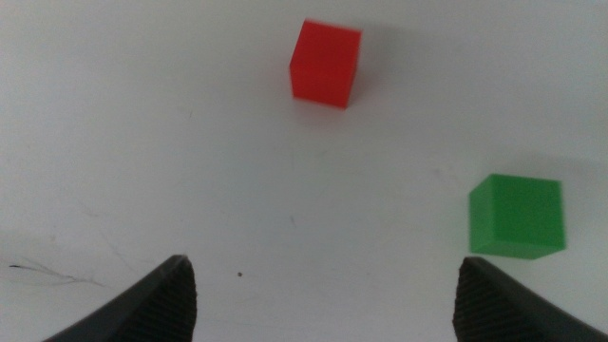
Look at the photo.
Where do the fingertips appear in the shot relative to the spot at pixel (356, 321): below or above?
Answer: above
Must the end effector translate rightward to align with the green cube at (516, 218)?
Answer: yes
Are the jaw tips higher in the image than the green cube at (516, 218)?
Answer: no
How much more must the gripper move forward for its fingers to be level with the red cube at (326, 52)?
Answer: 25.9 centimetres
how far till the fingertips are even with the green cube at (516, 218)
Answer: 17.4 centimetres
